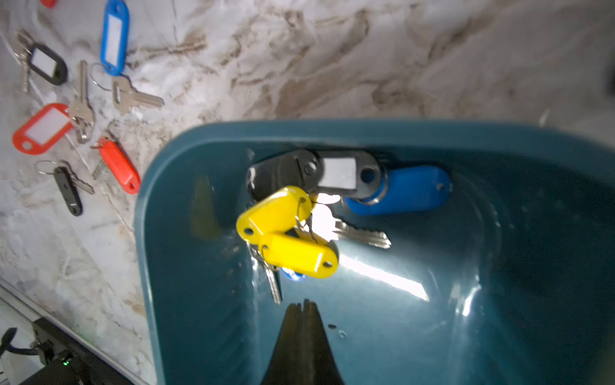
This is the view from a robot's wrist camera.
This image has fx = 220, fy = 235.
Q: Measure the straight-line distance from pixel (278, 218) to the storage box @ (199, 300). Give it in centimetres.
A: roughly 6.2 centimetres
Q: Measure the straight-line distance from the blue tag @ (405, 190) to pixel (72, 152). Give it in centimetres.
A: roughly 29.4 centimetres
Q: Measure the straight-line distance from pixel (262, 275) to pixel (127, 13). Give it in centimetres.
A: roughly 19.5 centimetres
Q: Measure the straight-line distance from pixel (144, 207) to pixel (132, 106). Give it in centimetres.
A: roughly 12.8 centimetres
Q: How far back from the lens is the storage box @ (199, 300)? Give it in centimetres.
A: roughly 12.2 centimetres
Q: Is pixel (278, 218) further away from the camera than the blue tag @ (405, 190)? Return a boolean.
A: true
